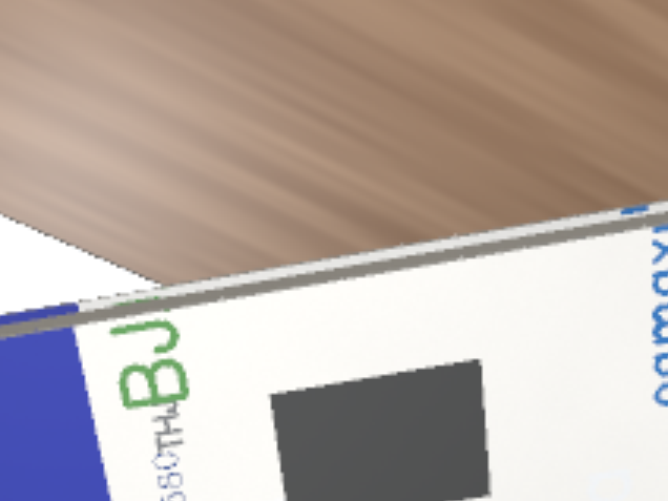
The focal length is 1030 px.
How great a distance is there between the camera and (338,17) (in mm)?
144

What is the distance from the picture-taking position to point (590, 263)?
0.486 ft

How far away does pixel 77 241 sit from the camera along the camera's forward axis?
0.479 ft

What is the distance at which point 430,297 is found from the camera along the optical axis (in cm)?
14.5

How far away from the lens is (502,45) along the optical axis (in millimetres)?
149

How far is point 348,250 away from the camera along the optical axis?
15.4cm
